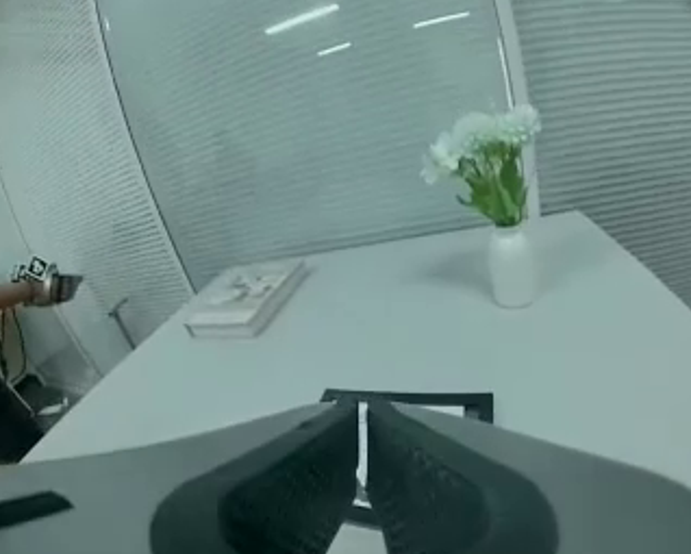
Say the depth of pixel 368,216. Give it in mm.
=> about 829 mm
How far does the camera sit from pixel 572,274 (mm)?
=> about 474 mm
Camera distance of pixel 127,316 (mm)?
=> about 1277 mm
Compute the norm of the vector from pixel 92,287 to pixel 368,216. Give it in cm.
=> about 127.3 cm
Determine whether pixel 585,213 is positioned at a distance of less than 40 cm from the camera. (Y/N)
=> N
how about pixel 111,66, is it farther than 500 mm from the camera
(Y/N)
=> Y
